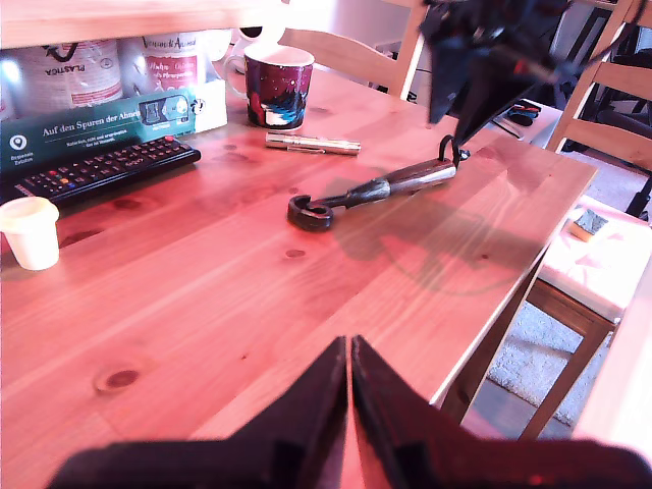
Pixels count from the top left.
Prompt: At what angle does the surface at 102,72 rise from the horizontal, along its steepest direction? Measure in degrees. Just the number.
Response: 88

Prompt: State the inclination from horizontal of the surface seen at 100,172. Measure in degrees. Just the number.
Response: 3

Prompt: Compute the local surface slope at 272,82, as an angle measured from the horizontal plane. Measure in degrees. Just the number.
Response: 82

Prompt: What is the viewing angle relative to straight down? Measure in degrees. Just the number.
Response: 55

